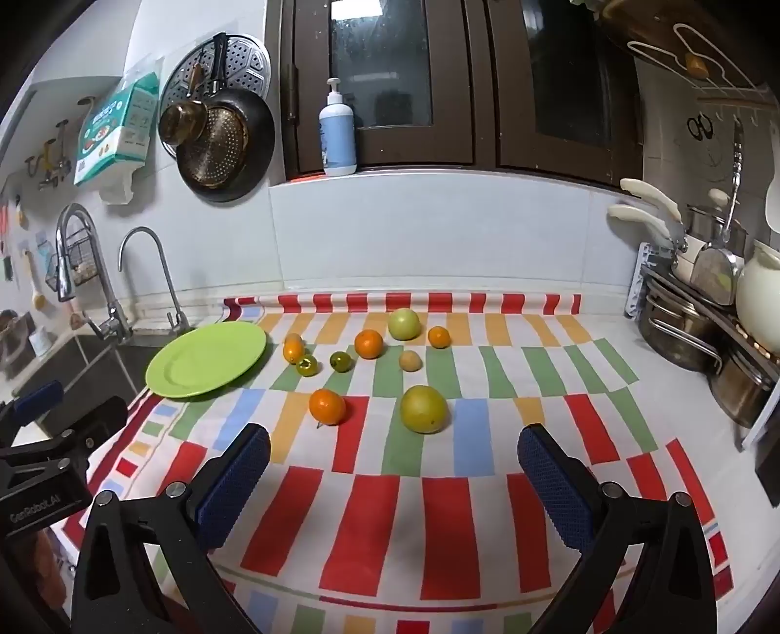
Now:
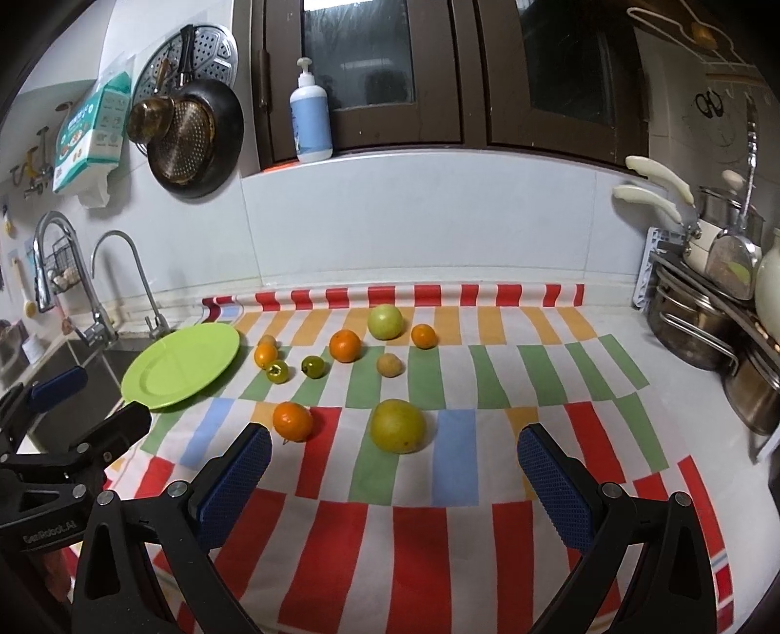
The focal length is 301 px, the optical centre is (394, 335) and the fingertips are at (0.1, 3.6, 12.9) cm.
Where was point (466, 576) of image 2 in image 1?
[489, 536]
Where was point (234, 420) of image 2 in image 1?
[266, 408]
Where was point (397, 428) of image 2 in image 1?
[425, 408]
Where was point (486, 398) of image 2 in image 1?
[496, 389]
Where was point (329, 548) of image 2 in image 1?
[365, 516]
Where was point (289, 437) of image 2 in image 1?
[324, 421]
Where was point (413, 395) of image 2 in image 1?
[432, 387]
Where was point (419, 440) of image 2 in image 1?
[443, 421]
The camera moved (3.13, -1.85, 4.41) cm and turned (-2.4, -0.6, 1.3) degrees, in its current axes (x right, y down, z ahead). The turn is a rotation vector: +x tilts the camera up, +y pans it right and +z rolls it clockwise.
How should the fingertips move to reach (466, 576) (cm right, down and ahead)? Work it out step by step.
Same point in image 1: (489, 536)
Lens distortion: too large to triangulate
Depth by eye ~ 15.8 cm
Right of the camera ~ 5.1 cm
Down from the camera ~ 17.0 cm
From the fingertips = (right, down, depth) - fingertips = (5.1, 17.0, 15.8) - (0.1, 3.6, 12.9) = (5.0, 13.4, 2.9) cm
Between the fingers? no
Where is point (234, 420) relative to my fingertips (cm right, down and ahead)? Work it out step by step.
Same point in image 1: (266, 408)
Lens distortion: too large to triangulate
Depth by eye ~ 29.9 cm
Right of the camera ~ -18.3 cm
Down from the camera ~ 9.6 cm
From the fingertips = (right, down, depth) - fingertips = (-18.3, 9.6, 29.9) - (0.1, 3.6, 12.9) = (-18.4, 6.0, 17.0) cm
Between the fingers? no
